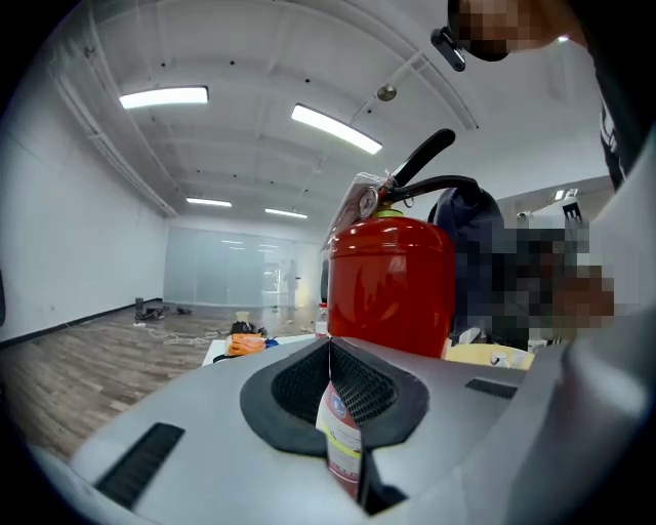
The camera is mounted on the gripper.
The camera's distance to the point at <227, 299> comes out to 3.9 m.
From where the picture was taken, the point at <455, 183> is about 0.1 m away.
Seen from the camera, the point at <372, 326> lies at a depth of 0.1 m.
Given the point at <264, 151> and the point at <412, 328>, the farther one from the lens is the point at <264, 151>.
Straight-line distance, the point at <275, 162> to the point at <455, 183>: 3.9 m.
